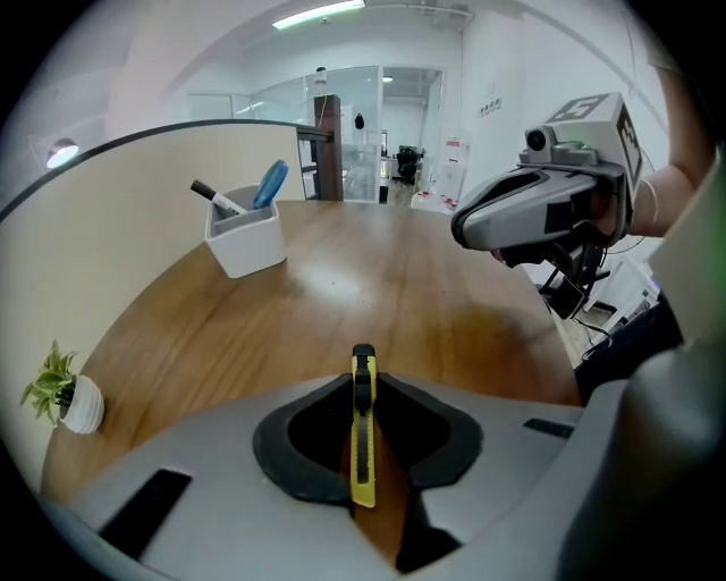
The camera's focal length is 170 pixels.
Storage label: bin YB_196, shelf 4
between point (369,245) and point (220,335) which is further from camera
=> The more distant is point (369,245).
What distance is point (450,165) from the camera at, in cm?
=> 149.8 centimeters.
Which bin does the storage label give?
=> YB_196
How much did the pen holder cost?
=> Can't tell from the photo
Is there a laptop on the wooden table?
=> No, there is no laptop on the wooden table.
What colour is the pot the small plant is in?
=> White
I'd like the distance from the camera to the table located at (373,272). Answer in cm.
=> That's 19.9 centimeters.
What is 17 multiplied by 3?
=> 17 multiplied by 3 is 51.
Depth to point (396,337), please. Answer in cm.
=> 13.6 centimeters from the camera.
